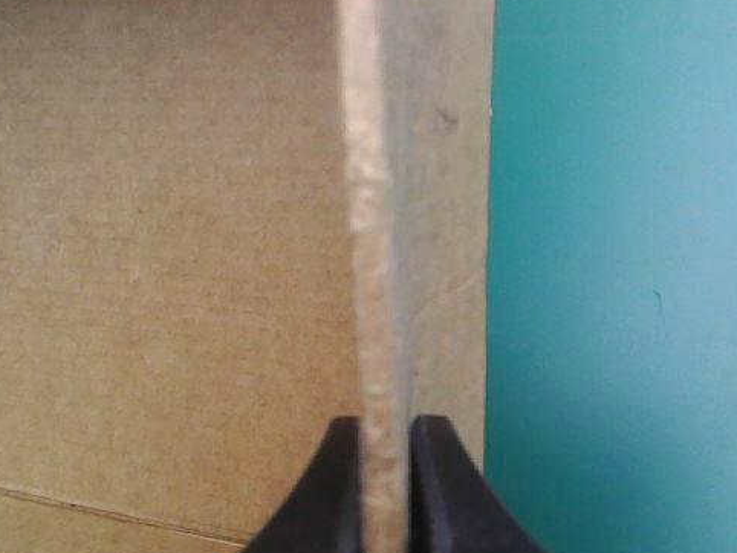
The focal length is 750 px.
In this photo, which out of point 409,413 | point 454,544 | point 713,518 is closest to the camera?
point 454,544

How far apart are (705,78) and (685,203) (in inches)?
3.13

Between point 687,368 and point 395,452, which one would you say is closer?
point 395,452

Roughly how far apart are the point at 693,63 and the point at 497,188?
13.0 cm

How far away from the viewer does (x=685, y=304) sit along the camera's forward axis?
15.01 inches

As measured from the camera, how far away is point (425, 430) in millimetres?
112

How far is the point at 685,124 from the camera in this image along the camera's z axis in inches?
16.54

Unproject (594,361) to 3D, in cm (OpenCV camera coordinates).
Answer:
(11.7, 4.4, 39.1)

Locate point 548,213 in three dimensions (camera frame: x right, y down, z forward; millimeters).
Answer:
(104, -37, 435)

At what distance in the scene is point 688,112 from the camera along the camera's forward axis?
0.422m

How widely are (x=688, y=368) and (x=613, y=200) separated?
0.103 meters

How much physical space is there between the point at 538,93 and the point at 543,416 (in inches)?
8.00

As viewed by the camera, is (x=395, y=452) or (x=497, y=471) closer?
(x=395, y=452)

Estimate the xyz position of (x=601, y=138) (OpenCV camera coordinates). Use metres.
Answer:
(0.136, -0.081, 0.439)

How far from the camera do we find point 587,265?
41.2 centimetres

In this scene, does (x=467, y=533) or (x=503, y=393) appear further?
(x=503, y=393)

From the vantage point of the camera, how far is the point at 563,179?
1.442 feet

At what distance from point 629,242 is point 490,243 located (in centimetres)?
7.9

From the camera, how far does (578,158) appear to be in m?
0.440

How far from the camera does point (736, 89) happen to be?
0.415 m

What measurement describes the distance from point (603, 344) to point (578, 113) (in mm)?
146

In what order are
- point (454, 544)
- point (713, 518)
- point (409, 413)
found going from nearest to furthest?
point (454, 544), point (409, 413), point (713, 518)

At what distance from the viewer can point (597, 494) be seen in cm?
36.5
